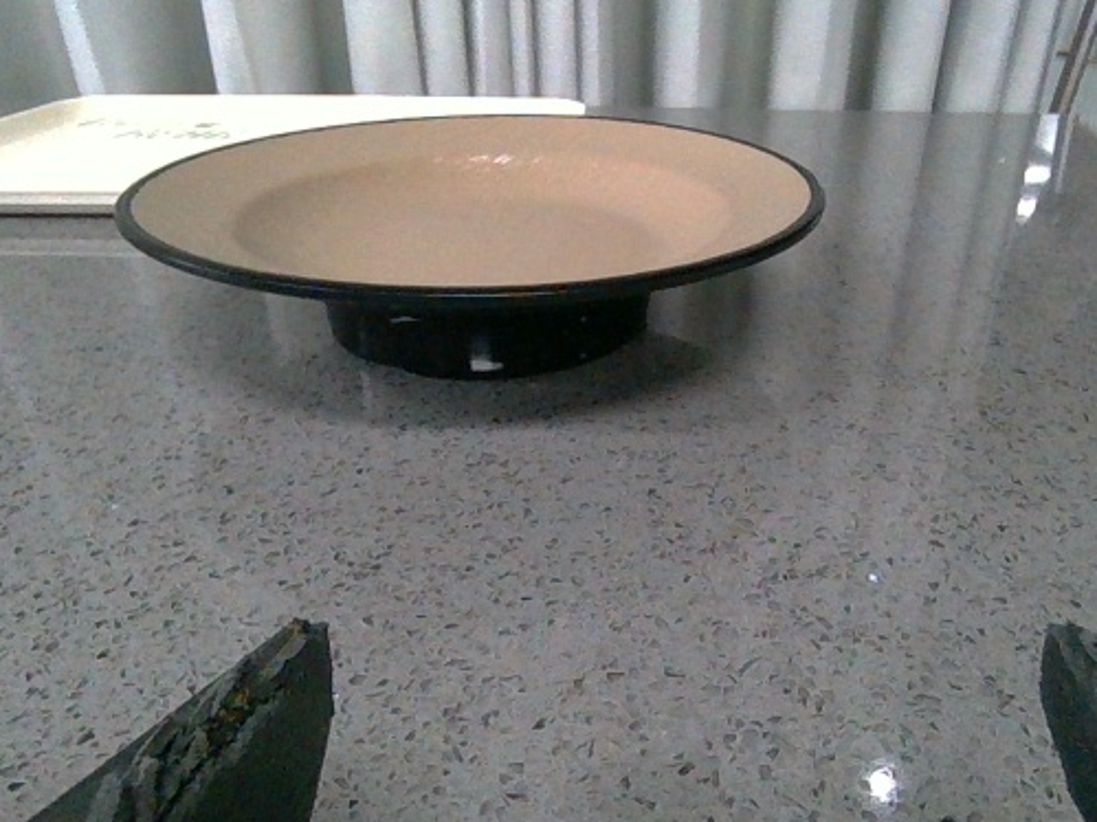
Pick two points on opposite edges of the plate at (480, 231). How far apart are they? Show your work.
True size ≈ 17.8 cm
Edges: (135, 246), (790, 246)
Size in pixels = 790 − 135 = 655 px
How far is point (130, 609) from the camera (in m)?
0.182
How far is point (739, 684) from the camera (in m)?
0.164
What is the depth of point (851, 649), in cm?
17.2
